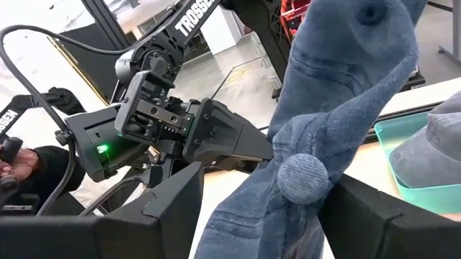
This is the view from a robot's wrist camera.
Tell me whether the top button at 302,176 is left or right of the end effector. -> That's right.
